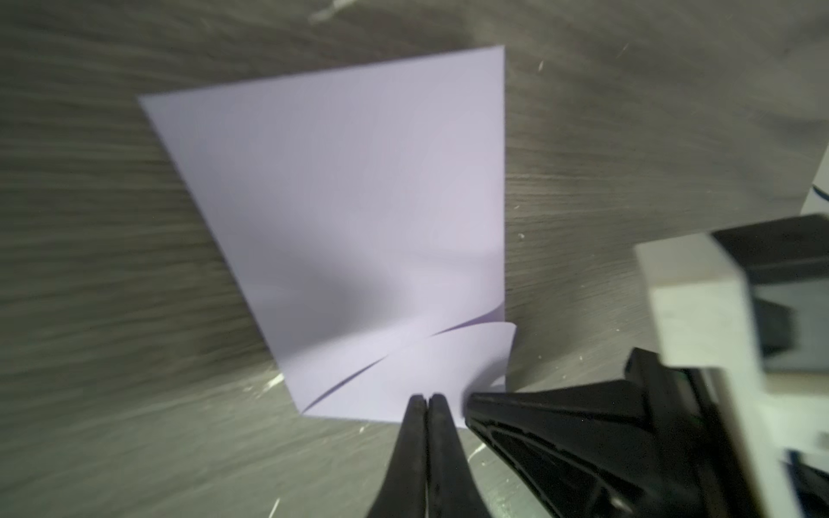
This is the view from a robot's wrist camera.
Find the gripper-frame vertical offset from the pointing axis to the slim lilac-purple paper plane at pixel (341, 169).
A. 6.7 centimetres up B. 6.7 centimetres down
A
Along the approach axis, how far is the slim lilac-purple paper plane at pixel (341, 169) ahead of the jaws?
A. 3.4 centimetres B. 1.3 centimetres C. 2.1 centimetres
A
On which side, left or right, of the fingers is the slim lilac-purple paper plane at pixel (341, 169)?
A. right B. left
B
